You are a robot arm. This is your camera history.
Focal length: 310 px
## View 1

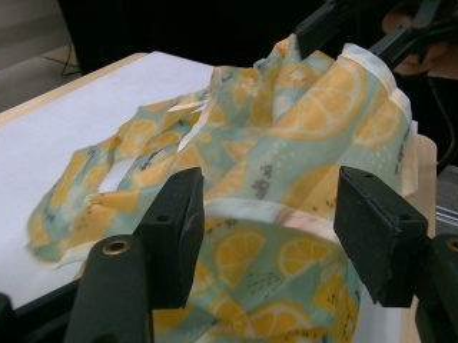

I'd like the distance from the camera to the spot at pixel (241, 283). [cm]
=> 15 centimeters
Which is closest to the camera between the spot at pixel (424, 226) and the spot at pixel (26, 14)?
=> the spot at pixel (424, 226)
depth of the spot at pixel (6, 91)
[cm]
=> 169 centimeters
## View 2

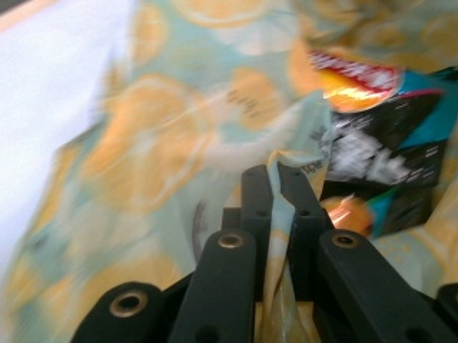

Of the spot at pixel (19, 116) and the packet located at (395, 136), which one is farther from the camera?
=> the spot at pixel (19, 116)
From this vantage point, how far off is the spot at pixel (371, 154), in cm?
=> 15 centimeters
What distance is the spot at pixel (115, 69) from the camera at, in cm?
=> 29 centimeters
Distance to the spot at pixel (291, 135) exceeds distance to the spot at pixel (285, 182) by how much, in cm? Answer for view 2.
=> 4 centimeters
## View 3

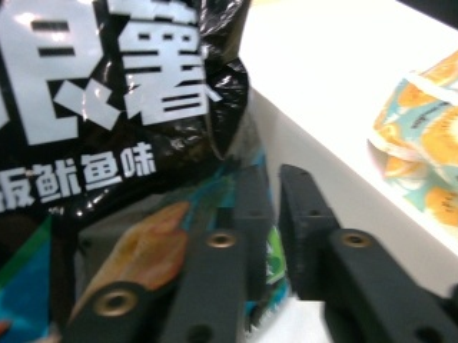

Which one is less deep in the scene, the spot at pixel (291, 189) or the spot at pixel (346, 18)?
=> the spot at pixel (291, 189)
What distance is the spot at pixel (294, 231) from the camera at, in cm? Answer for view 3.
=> 8 centimeters
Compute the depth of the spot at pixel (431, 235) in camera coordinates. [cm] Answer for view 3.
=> 10 centimeters
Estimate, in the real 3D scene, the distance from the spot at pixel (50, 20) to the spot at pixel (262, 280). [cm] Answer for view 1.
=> 197 centimeters
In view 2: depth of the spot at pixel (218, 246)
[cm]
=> 7 centimeters
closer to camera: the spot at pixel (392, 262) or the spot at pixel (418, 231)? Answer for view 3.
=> the spot at pixel (392, 262)
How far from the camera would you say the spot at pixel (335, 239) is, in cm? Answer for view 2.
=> 7 centimeters
